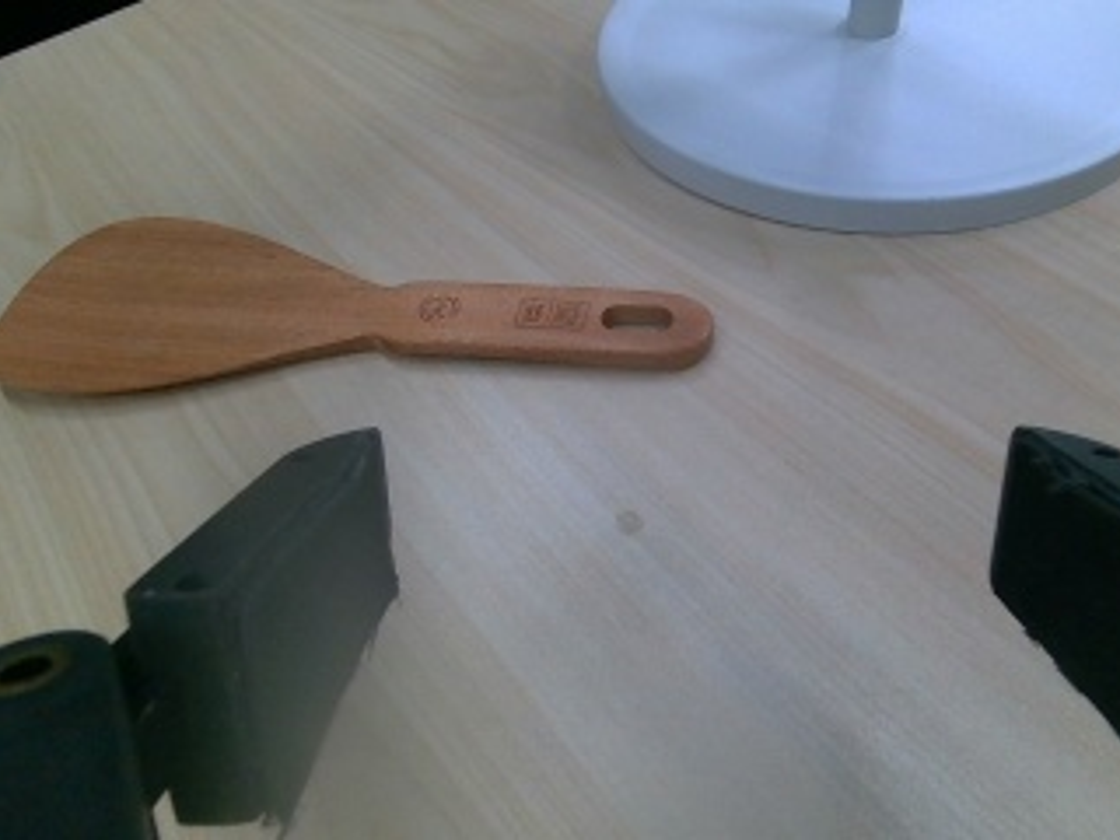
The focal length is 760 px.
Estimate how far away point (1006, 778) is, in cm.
14.2
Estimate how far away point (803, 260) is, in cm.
23.0
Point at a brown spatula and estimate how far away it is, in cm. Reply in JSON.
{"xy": [176, 302], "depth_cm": 23.8}
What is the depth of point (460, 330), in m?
0.21
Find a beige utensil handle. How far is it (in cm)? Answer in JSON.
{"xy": [614, 327], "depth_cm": 21.5}
